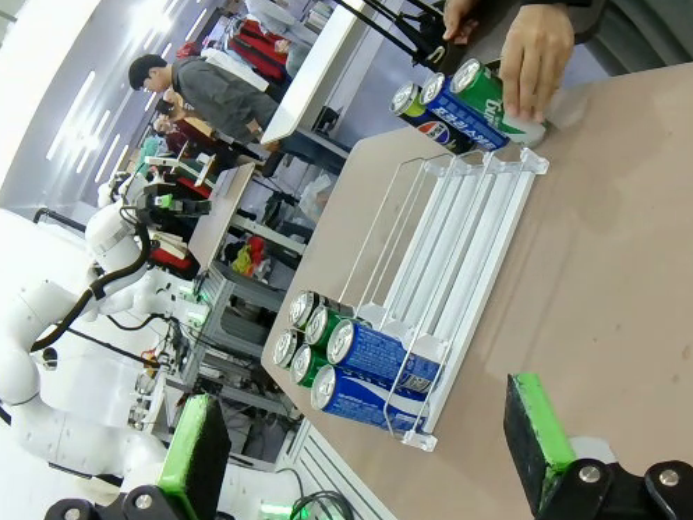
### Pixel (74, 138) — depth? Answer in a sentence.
It's 13.4 ft away.

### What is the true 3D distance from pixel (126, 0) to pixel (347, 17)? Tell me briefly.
Somewhere around 9.4 ft.

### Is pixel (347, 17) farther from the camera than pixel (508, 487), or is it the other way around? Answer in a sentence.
That would be pixel (347, 17).

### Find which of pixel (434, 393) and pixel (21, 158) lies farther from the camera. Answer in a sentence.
I'd go with pixel (21, 158).

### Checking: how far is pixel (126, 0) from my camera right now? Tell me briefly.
Approximately 12.5 ft.

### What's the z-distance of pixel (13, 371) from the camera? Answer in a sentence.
It's about 2.6 ft away.

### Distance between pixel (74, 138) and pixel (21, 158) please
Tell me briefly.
Around 2.1 ft.

